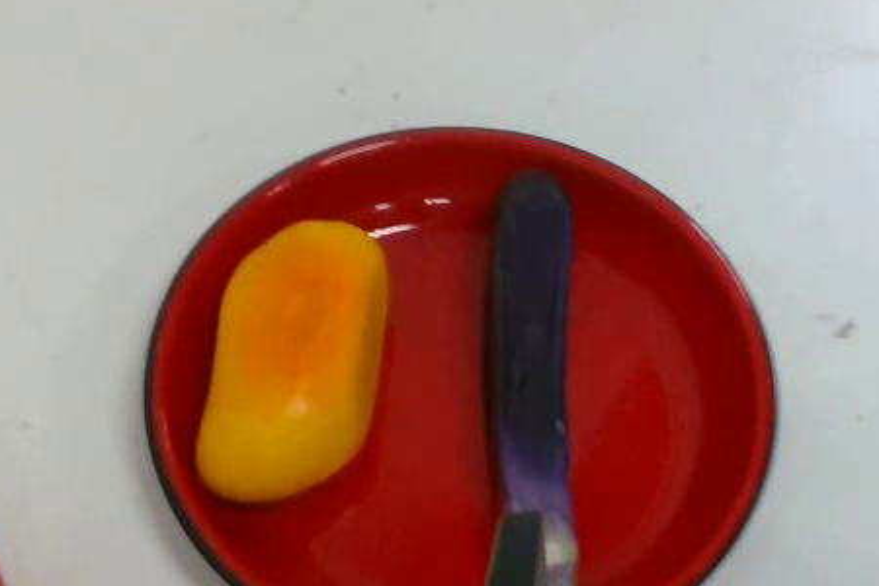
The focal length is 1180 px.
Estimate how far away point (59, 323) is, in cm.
49.6
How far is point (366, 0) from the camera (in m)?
0.614
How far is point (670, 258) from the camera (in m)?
0.521
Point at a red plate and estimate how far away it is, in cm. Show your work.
Position in the image: (385, 544)
Edge pixels: (146, 403), (771, 379)
Size in pixels = √((771 - 146)² + (403 - 379)²) = 625 px
Real size ≈ 24.0 cm
Depth = focal length × real size / size in pixels = 1180 × 24.0 / 625 = 45.3 cm
